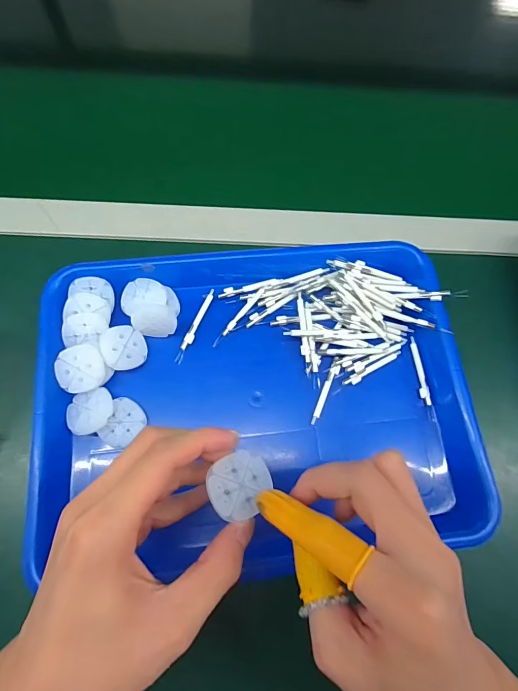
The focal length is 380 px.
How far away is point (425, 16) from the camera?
205.8 cm

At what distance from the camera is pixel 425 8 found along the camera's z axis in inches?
79.98

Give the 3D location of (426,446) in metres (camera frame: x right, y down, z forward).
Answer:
(0.138, 0.083, 0.314)

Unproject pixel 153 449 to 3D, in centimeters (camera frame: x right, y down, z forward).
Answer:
(-5.2, 5.1, 18.7)

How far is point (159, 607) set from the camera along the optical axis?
0.580 feet

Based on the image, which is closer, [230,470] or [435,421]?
[230,470]

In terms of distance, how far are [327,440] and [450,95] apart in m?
0.693

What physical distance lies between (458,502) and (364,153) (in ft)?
2.283

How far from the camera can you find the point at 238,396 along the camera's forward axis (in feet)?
1.029

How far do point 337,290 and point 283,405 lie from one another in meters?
0.109

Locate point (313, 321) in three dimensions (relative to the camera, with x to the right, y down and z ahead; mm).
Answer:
(46, -20, 326)

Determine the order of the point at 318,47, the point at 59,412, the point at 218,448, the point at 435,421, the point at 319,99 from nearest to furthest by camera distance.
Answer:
the point at 218,448, the point at 59,412, the point at 435,421, the point at 319,99, the point at 318,47

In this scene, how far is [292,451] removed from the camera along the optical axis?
0.991 ft

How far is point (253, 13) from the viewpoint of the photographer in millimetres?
1790

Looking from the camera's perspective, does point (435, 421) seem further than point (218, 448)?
Yes

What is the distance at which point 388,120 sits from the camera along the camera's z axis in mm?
739

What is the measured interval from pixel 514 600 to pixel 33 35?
4.806 feet

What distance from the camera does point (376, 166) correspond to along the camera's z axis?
2.501 ft

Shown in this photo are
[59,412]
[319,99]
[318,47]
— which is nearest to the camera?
[59,412]

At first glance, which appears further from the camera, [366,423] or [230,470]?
[366,423]

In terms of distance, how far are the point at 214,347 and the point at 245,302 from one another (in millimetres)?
50

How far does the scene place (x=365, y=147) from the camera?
76.6 cm
